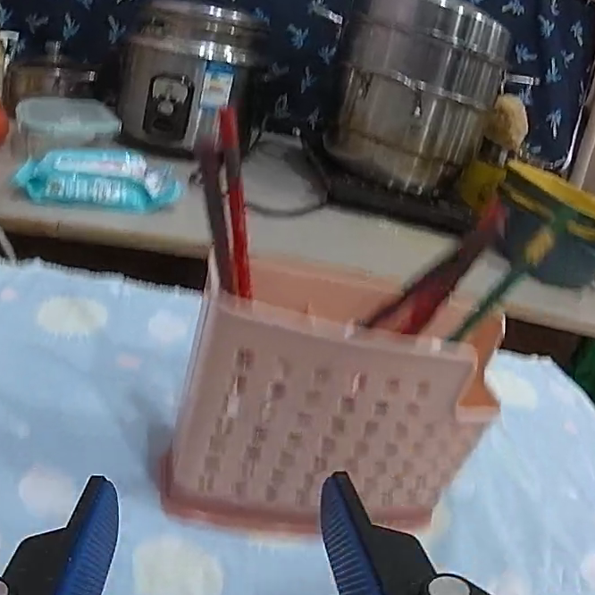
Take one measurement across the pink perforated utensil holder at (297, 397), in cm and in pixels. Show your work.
Physical size ≈ 15.6 cm
Edges: (306, 532), (371, 276)
Apparent size = √((371 − 306)² + (532 − 276)²) = 264 px
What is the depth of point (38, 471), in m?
0.31
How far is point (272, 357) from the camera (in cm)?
24.9
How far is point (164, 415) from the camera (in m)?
0.38
